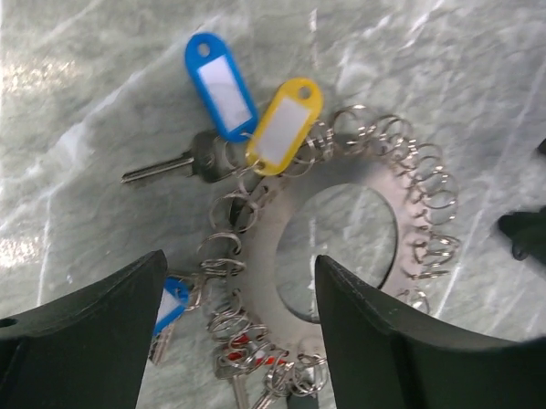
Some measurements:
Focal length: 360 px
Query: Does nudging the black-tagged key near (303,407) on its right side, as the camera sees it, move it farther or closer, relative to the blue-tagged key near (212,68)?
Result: closer
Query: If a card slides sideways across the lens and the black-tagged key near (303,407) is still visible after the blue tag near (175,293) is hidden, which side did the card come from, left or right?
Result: left
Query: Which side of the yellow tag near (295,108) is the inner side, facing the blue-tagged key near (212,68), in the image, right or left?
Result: left
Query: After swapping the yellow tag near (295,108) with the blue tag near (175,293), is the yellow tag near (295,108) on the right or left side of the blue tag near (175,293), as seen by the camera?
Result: left
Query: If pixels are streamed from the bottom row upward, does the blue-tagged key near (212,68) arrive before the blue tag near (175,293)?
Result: no
